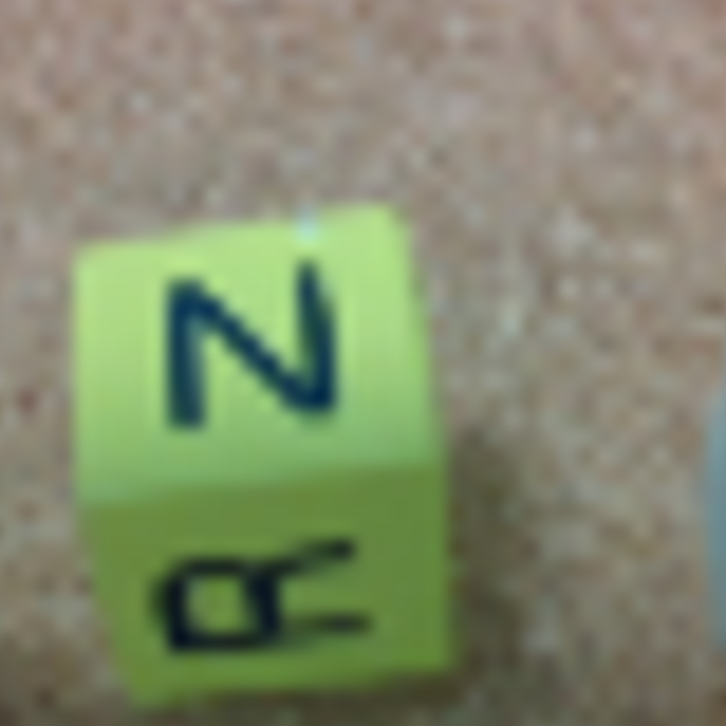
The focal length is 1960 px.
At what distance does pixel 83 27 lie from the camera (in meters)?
0.284

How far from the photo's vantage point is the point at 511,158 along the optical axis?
25.8cm

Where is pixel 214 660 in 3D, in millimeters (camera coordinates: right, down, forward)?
(-15, 30, 193)

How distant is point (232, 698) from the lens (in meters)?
0.199

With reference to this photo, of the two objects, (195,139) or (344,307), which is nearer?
(344,307)

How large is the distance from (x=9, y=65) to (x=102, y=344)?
101mm

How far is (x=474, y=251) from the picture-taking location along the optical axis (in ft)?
0.805

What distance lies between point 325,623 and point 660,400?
0.182 feet

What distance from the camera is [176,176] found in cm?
25.9

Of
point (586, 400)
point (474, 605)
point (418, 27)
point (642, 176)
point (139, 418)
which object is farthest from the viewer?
point (418, 27)

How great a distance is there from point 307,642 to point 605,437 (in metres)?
0.048

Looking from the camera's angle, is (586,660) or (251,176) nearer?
(586,660)

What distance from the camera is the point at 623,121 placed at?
26.2 centimetres

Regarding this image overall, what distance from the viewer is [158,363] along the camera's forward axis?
18.6cm

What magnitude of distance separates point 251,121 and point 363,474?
0.330 ft

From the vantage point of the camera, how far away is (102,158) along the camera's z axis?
0.263 meters

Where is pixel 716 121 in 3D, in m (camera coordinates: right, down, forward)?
(0.046, -0.031, 0.260)

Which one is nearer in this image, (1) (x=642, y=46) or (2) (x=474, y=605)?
(2) (x=474, y=605)

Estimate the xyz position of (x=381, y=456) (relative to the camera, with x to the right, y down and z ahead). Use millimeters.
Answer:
(2, 8, 177)

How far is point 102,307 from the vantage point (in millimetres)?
193

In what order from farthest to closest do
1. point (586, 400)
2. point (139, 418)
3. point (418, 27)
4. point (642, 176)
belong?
1. point (418, 27)
2. point (642, 176)
3. point (586, 400)
4. point (139, 418)

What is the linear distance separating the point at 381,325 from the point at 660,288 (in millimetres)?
62
